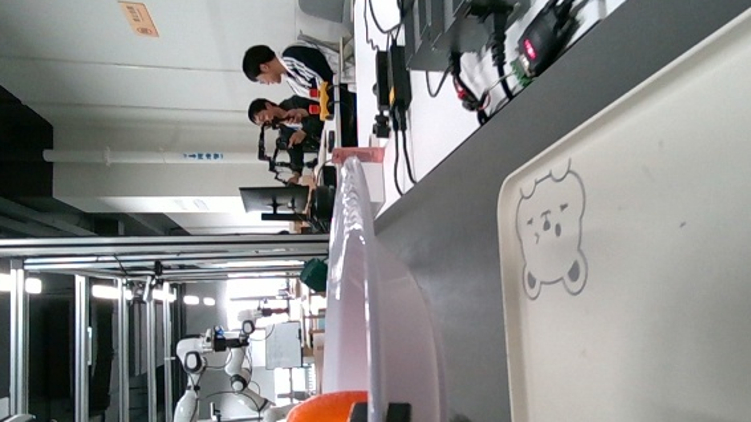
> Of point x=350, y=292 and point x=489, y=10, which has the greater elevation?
point x=350, y=292
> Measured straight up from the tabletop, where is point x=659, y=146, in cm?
0.0cm
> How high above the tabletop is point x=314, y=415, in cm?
19.9cm
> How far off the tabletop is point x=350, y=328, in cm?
17.5cm
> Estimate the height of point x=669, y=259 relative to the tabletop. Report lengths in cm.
0.0cm
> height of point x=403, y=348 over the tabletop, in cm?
17.2cm
